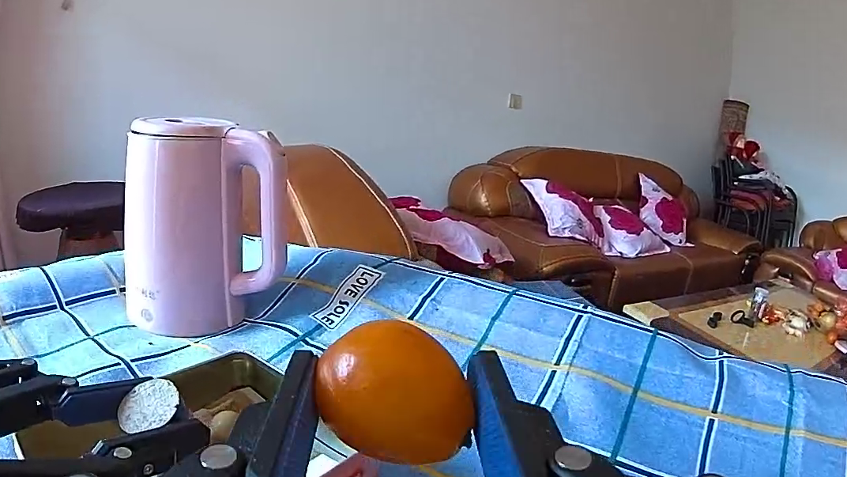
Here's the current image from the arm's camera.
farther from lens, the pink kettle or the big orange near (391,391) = pink kettle
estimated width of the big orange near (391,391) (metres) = 0.038
